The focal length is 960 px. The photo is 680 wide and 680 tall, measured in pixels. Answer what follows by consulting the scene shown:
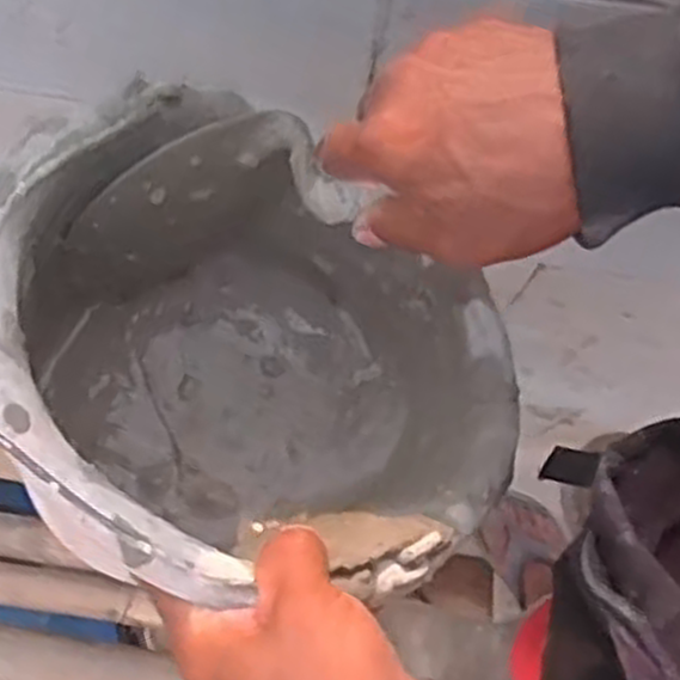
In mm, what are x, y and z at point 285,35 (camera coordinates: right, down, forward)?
(-32, -179, 562)

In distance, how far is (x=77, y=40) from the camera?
0.598 m

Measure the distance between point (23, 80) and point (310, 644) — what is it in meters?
0.496

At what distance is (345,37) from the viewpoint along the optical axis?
1.824 feet

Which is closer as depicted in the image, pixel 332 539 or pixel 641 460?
pixel 641 460

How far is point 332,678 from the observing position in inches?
12.36

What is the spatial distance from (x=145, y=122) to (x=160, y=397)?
14.5 cm

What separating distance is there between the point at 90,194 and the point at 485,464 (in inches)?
8.65

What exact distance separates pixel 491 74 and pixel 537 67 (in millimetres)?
16

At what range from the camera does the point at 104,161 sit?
1.454 feet

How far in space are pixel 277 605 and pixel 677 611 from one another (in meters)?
0.135

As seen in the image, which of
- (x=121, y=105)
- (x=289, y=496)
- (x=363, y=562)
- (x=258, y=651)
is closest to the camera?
(x=258, y=651)

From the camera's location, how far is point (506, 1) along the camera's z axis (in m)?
0.500

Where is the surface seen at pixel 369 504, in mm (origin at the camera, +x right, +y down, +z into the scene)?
(14, 79, 461)

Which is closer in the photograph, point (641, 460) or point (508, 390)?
point (641, 460)

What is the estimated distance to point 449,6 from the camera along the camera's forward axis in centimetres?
51.2

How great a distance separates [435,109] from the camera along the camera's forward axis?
33.5 centimetres

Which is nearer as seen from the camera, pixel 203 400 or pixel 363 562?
pixel 363 562

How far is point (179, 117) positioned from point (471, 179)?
0.179 m

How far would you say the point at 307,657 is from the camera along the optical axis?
0.318 meters

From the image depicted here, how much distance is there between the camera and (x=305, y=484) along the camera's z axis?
1.601ft

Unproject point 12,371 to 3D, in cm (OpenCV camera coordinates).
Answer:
(-12.1, 1.2, 35.1)

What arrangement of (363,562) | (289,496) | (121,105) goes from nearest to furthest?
(363,562), (121,105), (289,496)
